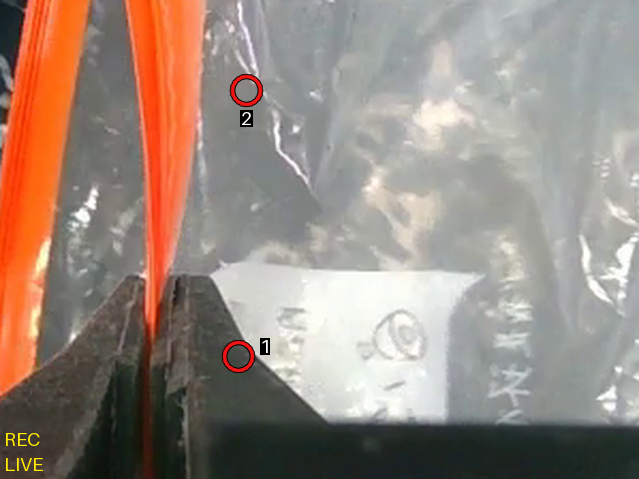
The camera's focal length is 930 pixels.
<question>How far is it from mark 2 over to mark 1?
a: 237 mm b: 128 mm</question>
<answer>a: 237 mm</answer>
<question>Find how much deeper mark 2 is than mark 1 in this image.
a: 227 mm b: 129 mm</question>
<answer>a: 227 mm</answer>
